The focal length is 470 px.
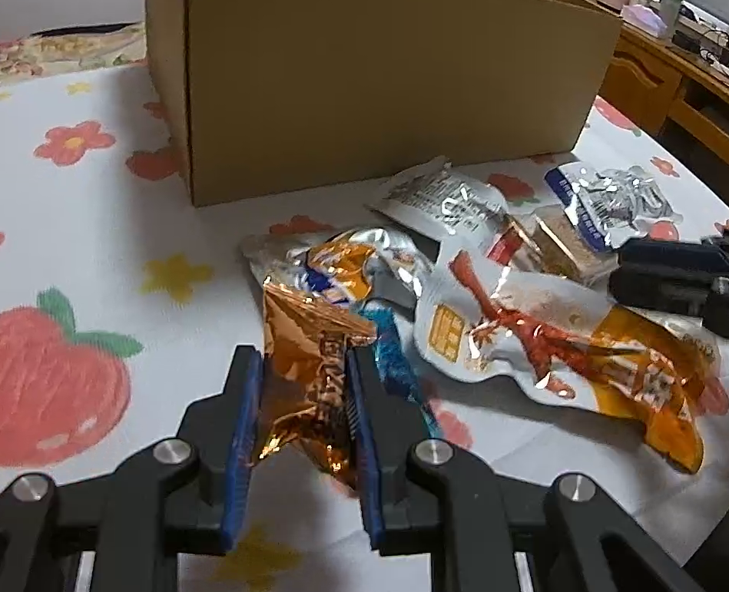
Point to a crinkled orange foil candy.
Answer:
(312, 385)

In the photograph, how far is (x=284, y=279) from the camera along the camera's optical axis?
19.8 centimetres

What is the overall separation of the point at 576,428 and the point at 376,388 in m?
0.12

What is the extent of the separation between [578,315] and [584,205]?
8.3cm

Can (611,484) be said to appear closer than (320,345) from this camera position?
No

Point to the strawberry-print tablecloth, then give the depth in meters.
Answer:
(20, 269), 0.176 meters

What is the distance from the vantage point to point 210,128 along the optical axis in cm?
19.5

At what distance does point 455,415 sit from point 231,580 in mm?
100

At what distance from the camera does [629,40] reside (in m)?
1.15

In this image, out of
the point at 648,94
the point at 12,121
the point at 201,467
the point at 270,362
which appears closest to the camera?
the point at 201,467

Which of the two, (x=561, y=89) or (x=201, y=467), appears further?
(x=561, y=89)

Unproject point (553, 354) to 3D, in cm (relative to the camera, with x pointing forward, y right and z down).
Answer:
(18.9, 8.0, 2.6)

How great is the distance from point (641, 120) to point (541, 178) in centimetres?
127.2

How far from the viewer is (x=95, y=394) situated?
0.491ft

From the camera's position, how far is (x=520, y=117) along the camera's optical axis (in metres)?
0.29

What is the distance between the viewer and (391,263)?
0.666 ft

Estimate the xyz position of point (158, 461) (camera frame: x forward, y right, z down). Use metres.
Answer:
(0.073, -0.035, 0.030)

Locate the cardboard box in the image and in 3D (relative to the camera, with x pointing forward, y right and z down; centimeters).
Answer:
(389,77), at (21.7, 1.4, -10.8)

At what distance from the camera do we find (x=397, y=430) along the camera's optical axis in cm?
8.9

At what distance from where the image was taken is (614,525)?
0.06m
